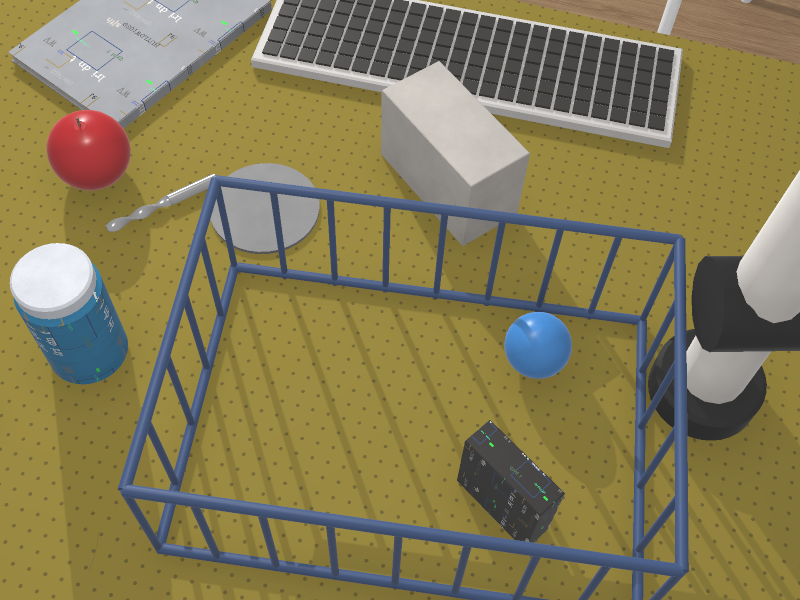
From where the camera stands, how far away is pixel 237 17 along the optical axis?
41.72 inches

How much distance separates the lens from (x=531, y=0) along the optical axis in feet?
7.997

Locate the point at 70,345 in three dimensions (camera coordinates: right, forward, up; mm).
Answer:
(-259, 784, -36)

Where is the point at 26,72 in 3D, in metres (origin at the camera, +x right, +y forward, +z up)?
(-0.385, 1.029, 0.234)

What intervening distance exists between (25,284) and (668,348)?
518mm

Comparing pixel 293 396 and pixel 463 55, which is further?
pixel 463 55

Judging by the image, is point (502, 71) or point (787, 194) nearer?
point (787, 194)

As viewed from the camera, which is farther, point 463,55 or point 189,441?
point 463,55

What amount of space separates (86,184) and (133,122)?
0.109m

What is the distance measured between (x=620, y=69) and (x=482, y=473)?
488 millimetres

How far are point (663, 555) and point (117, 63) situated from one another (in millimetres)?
706

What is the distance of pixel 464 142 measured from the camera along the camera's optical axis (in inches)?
34.51

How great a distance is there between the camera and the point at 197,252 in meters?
0.758

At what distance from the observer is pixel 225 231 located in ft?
2.800

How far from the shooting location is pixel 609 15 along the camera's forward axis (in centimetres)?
241.7

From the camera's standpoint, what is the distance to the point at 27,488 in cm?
79.9

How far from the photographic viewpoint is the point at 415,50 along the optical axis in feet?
3.397
